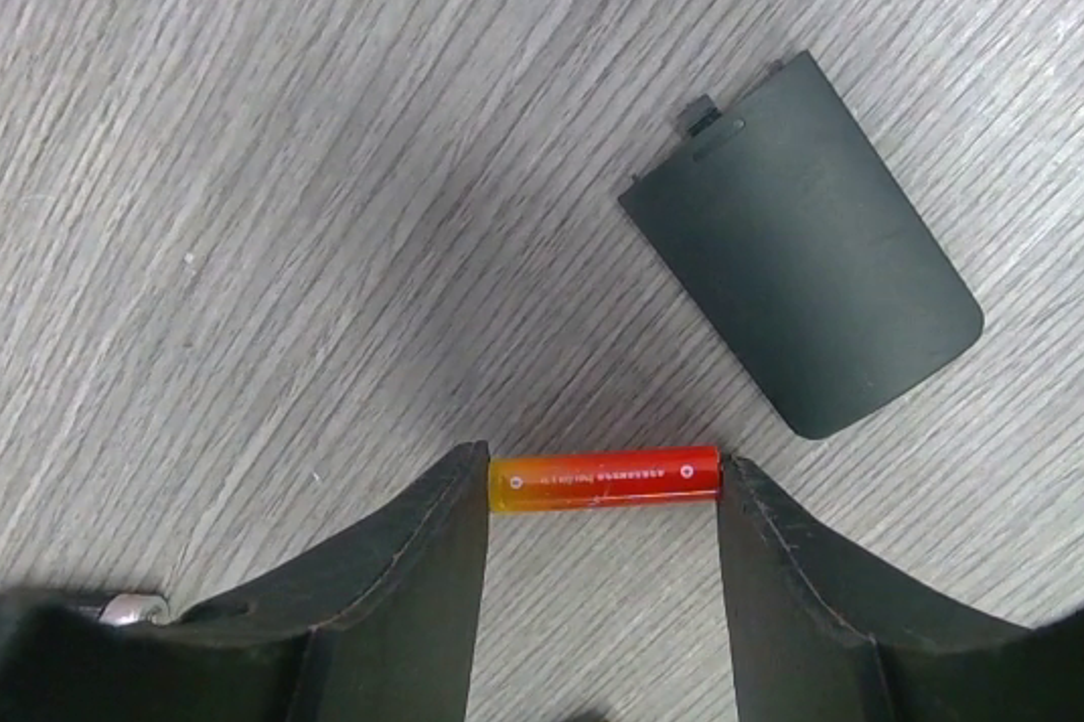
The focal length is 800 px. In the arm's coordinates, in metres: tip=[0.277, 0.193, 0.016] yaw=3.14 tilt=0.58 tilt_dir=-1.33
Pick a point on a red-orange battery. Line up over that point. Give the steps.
Red-orange battery: pixel (527, 483)
Where the gripper would land: (604, 476)
Gap right in the picture ≈ -0.012 m
Gap up in the picture ≈ 0.000 m
Picture right, in the arm's axes = (cos(yaw), sin(yaw)) = (cos(3.14), sin(3.14)) = (-1.000, 0.002)
Picture up, in the arm's axes = (-sin(yaw), cos(yaw)) = (-0.002, -1.000)
Move = gap right × picture right + gap up × picture up = -0.012 × (-1.000, 0.002) + 0.000 × (-0.002, -1.000) = (0.012, 0.000) m
Target = tip + move = (0.277, 0.193) + (0.012, 0.000) = (0.289, 0.193) m
Length of the move = √(0.012² + 0.000²) = 0.012 m
Lined up before moving (within 0.02 m)? 0.012 < 0.02, so yes
